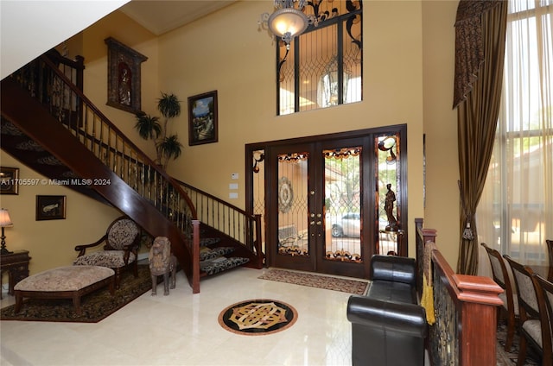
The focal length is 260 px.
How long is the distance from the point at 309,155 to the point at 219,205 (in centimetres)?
239

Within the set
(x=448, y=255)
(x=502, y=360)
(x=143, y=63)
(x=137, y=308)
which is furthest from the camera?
(x=143, y=63)

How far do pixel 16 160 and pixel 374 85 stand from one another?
6.00 meters

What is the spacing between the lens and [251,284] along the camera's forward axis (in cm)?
427

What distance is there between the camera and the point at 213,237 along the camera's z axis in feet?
18.5

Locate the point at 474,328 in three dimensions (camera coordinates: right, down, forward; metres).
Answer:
(0.75, 0.55, 0.97)

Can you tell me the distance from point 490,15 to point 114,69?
7.27 metres

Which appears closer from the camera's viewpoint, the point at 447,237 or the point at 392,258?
the point at 392,258

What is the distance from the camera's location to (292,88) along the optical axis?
526cm

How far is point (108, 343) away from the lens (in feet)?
8.48

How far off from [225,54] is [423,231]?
18.2ft

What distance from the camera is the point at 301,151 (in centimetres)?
505

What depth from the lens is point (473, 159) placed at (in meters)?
4.18

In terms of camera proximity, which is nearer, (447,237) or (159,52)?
(447,237)

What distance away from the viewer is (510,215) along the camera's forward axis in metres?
4.01

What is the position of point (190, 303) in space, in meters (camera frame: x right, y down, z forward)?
(-1.18, 1.65, 3.53)

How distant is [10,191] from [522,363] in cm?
675

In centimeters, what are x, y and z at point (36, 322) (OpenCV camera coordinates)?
(-281, 164, 302)

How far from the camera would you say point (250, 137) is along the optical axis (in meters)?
5.54

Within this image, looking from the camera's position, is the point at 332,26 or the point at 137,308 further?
the point at 332,26

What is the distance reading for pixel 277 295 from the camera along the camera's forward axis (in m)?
3.78

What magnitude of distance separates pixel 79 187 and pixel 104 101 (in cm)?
212

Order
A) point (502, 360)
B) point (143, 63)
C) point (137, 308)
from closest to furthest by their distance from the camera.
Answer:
1. point (502, 360)
2. point (137, 308)
3. point (143, 63)
